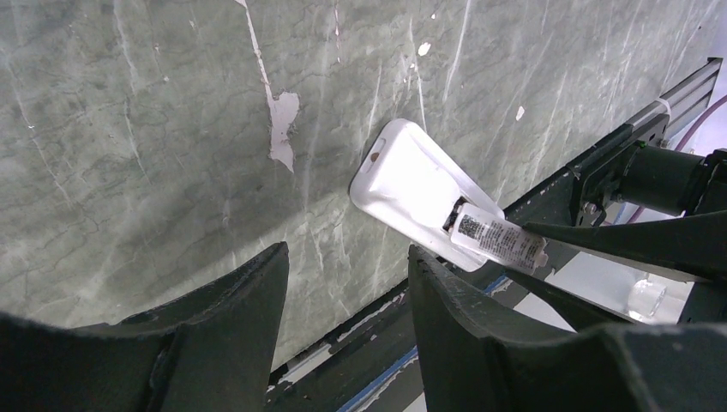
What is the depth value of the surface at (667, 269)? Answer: Roughly 5.3 inches
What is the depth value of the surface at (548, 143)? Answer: Roughly 11.6 inches
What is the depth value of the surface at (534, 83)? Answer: Roughly 9.9 inches
